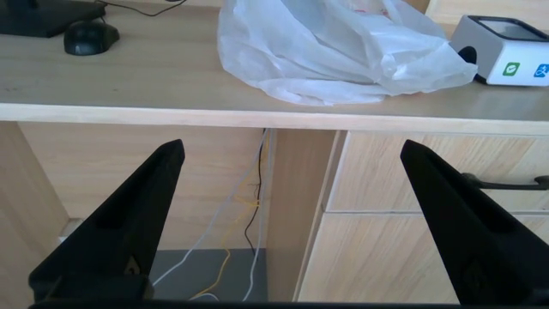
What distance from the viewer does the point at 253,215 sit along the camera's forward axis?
1023 mm

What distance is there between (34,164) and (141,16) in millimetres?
631

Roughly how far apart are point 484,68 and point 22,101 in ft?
1.78

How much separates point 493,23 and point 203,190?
83.3 centimetres

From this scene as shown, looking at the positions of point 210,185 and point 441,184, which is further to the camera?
point 210,185

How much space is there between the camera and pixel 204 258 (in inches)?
43.05

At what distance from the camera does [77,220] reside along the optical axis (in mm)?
1038

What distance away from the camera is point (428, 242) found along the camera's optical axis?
17.41 inches

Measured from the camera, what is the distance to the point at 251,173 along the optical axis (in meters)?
0.91

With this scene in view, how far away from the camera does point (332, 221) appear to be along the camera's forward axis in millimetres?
394

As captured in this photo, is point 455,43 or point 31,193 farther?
point 31,193

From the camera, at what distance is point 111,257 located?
68mm

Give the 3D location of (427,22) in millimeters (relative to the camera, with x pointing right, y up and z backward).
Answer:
(201, 178, -351)

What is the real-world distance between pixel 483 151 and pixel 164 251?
111.8 cm

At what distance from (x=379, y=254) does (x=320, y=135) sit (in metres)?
0.23

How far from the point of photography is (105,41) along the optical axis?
37.5 cm

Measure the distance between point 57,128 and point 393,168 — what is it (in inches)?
34.32

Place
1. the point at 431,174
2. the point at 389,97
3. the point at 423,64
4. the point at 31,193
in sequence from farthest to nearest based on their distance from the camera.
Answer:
the point at 31,193 > the point at 389,97 > the point at 423,64 > the point at 431,174

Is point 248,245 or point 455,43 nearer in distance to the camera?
point 455,43

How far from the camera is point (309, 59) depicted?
28.6cm

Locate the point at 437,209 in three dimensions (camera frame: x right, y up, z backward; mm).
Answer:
(61, -17, -100)

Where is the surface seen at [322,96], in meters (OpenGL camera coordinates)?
(0.054, 0.068, -0.289)

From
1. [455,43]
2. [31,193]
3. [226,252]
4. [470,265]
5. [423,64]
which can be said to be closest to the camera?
[470,265]
